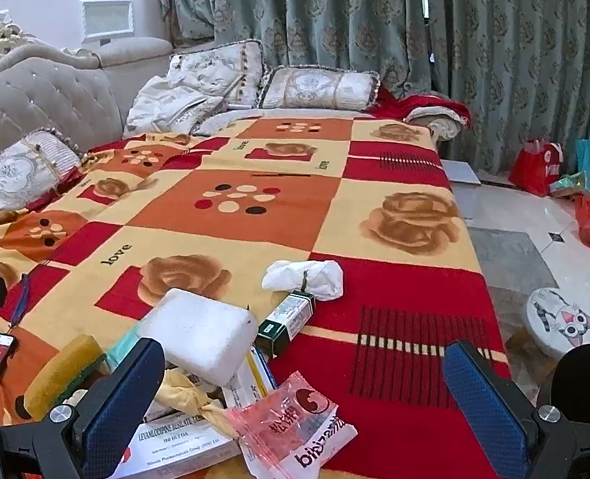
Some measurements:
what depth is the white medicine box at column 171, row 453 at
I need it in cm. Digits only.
18.3
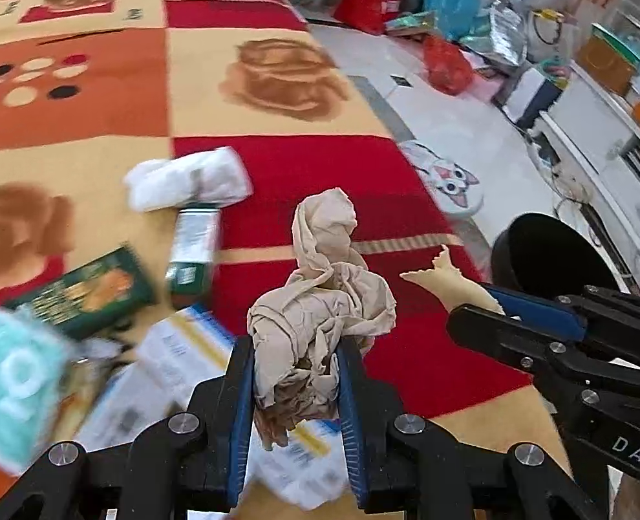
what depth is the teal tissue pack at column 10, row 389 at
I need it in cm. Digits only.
14.0
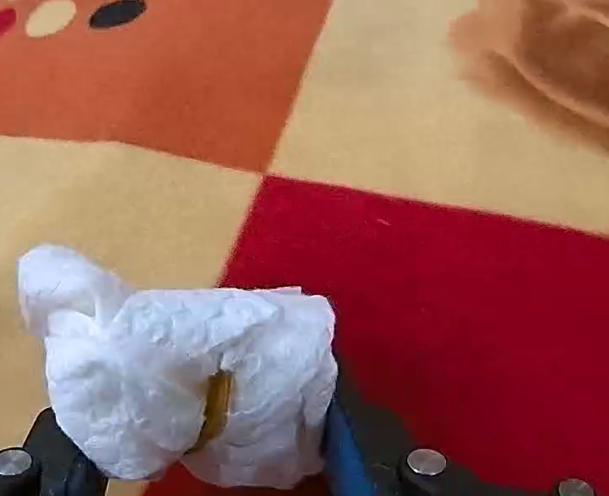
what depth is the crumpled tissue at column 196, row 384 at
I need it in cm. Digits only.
8.3
